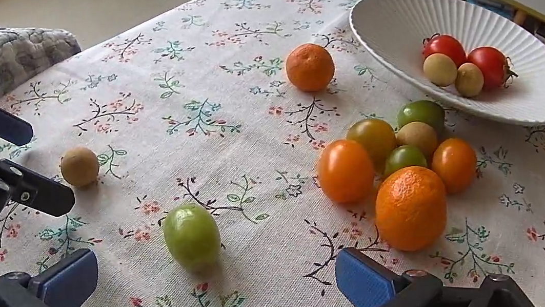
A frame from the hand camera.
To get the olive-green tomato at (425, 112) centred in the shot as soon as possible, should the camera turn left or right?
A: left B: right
B: right
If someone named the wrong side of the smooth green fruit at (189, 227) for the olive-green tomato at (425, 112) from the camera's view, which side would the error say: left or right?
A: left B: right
A: left
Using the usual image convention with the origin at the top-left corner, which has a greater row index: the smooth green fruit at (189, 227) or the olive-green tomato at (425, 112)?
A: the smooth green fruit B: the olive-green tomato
A: the smooth green fruit
